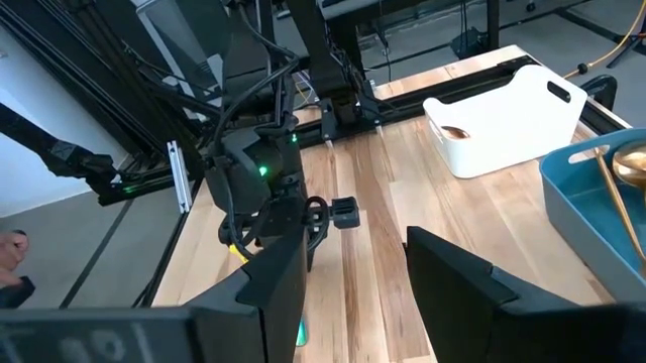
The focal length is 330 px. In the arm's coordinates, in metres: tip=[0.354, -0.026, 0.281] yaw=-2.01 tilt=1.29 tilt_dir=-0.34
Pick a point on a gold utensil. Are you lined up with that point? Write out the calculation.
Gold utensil: pixel (618, 201)
Where the gripper would land, going straight down: below the picture
Gap right in the picture ≈ 0.245 m
Gap up in the picture ≈ 0.195 m
Picture right, in the arm's axes = (cos(yaw), sin(yaw)) = (cos(-2.01), sin(-2.01)) = (-0.425, -0.905)
Picture up, in the arm's axes = (-sin(yaw), cos(yaw)) = (0.905, -0.425)
Move = gap right × picture right + gap up × picture up = 0.245 × (-0.425, -0.905) + 0.195 × (0.905, -0.425) = (0.072, -0.305) m
Target = tip + move = (0.354, -0.026) + (0.072, -0.305) = (0.426, -0.331) m
Length of the move = √(0.072² + (-0.305)²) = 0.313 m
Lined up (within 0.02 m)? 0.313 ≥ 0.02, so no
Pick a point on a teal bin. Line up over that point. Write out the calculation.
Teal bin: pixel (581, 195)
Where the gripper would land, going straight down: below the picture
Gap right in the picture ≈ 0.240 m
Gap up in the picture ≈ 0.242 m
Picture right, in the arm's axes = (cos(yaw), sin(yaw)) = (cos(-2.01), sin(-2.01)) = (-0.425, -0.905)
Picture up, in the arm's axes = (-sin(yaw), cos(yaw)) = (0.905, -0.425)
Move = gap right × picture right + gap up × picture up = 0.240 × (-0.425, -0.905) + 0.242 × (0.905, -0.425) = (0.117, -0.320) m
Target = tip + move = (0.354, -0.026) + (0.117, -0.320) = (0.471, -0.346) m
Length of the move = √(0.117² + (-0.320)²) = 0.341 m
Lined up before moving (within 0.02 m)? 0.341 ≥ 0.02, so no
